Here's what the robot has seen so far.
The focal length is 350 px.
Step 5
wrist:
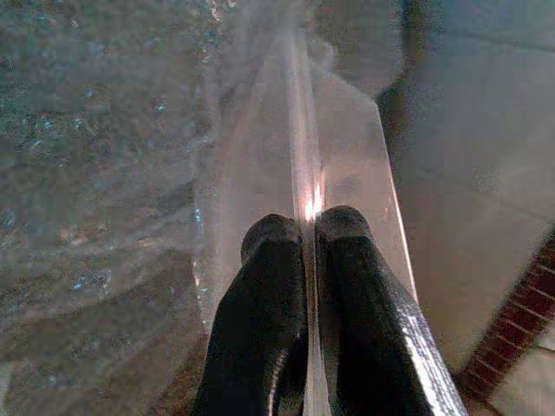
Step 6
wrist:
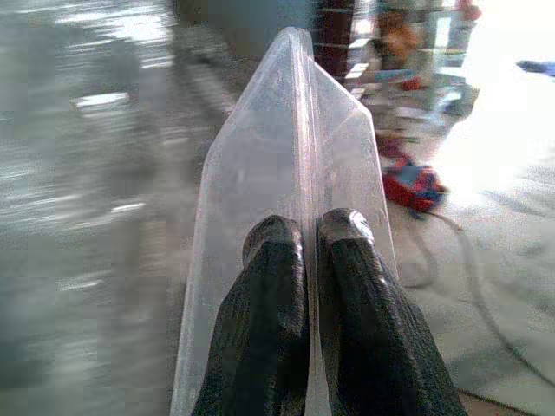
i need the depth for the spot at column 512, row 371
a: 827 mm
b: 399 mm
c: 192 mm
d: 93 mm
a
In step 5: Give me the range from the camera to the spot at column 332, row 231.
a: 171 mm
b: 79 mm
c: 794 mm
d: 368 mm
b
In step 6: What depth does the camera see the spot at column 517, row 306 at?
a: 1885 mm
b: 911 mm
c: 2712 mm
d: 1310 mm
b
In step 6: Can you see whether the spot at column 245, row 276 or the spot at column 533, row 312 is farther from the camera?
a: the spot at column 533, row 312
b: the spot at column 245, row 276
a
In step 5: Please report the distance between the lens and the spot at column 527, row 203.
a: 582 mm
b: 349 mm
a
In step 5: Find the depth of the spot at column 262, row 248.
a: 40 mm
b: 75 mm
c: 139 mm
b
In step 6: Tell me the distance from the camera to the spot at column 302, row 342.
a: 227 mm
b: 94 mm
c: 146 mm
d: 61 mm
d
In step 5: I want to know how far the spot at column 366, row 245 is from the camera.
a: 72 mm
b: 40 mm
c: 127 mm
a
